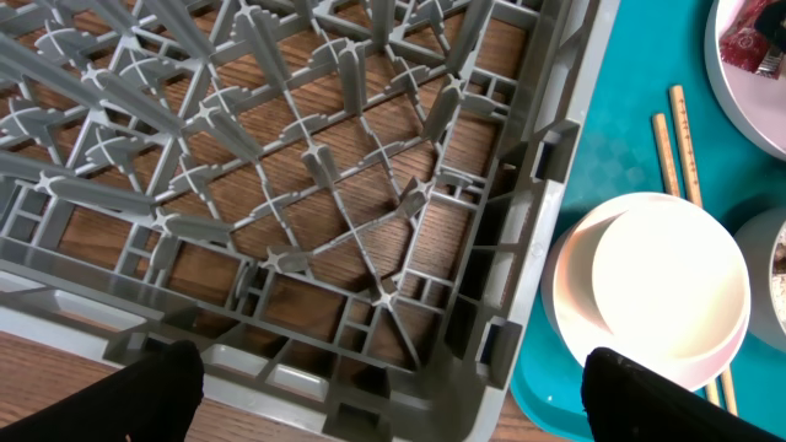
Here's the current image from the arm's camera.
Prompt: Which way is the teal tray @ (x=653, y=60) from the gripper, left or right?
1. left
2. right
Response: 2.

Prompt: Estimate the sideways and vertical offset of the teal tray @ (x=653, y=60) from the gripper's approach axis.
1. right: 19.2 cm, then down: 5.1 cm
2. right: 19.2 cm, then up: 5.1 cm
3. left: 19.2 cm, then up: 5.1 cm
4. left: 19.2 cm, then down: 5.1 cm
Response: 2.

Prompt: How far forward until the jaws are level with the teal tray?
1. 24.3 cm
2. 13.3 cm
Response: 1.

